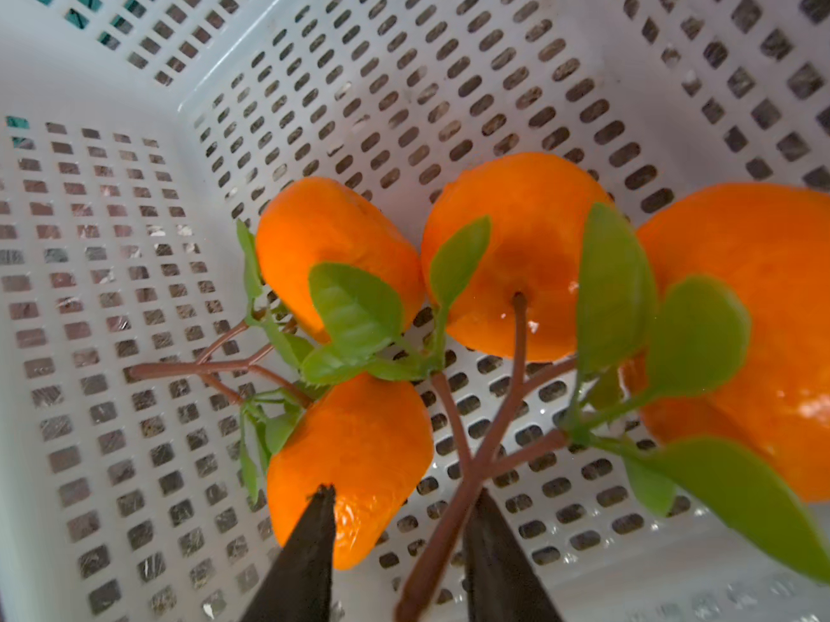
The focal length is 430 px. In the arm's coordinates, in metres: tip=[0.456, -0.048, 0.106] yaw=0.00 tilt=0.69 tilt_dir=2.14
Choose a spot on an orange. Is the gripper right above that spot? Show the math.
Orange: pixel (360, 444)
Where the gripper would land: (484, 424)
Gap right in the picture ≈ -0.026 m
Gap up in the picture ≈ 0.003 m
Picture right, in the arm's axes = (cos(yaw), sin(yaw)) = (cos(0.00), sin(0.00)) = (1.000, 0.000)
Picture up, in the arm's axes = (-sin(yaw), cos(yaw)) = (0.000, 1.000)
Move = gap right * picture right + gap up * picture up = -0.026 * (1.000, 0.000) + 0.003 * (0.000, 1.000) = (-0.026, 0.003) m
Target = tip + move = (0.456, -0.048) + (-0.026, 0.003) = (0.430, -0.045) m
Distance to move = sqrt((-0.026)^2 + 0.003^2) = 0.026 m
Lined up (within 0.02 m)? 0.026 >= 0.02, so no
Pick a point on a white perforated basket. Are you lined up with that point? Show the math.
White perforated basket: pixel (161, 44)
Where the gripper would land: (484, 424)
Gap right in the picture ≈ -0.151 m
Gap up in the picture ≈ 0.166 m
Picture right, in the arm's axes = (cos(yaw), sin(yaw)) = (cos(0.00), sin(0.00)) = (1.000, 0.000)
Picture up, in the arm's axes = (-sin(yaw), cos(yaw)) = (0.000, 1.000)
Move = gap right * picture right + gap up * picture up = -0.151 * (1.000, 0.000) + 0.166 * (0.000, 1.000) = (-0.151, 0.166) m
Target = tip + move = (0.456, -0.048) + (-0.151, 0.166) = (0.305, 0.118) m
Distance to move = sqrt((-0.151)^2 + 0.166^2) = 0.224 m
Lined up (within 0.02 m)? 0.224 >= 0.02, so no
